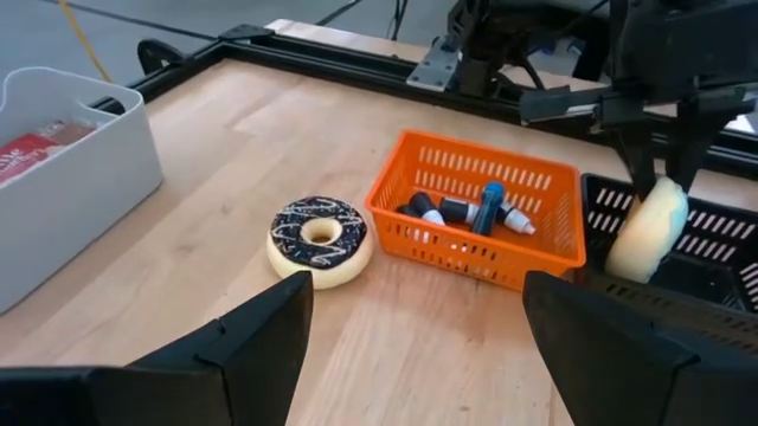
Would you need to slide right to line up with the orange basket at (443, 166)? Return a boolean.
True
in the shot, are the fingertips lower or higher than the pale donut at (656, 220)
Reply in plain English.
The fingertips are lower in the shot.
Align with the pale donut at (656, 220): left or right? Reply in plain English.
To reach the pale donut at (656, 220), the hand has to go right.
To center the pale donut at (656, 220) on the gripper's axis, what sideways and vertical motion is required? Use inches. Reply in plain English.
In the tool frame, pointing the fingers straight at the pale donut at (656, 220) calls for a shift of 6.8 inches right and 1.3 inches down.
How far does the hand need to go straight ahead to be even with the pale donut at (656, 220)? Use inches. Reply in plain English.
The forward offset of the pale donut at (656, 220) from the gripper's fingertips along the approach axis is 5.6 inches.
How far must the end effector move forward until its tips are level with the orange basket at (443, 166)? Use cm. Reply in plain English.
The axial distance from the jaws to the orange basket at (443, 166) is 25.0 centimetres.
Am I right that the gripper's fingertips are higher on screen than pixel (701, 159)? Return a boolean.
False.
